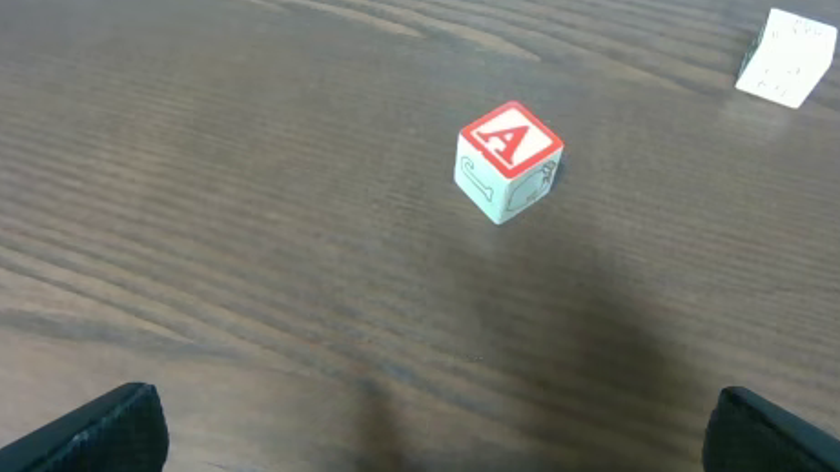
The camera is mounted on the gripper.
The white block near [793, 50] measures 1.3 in across.
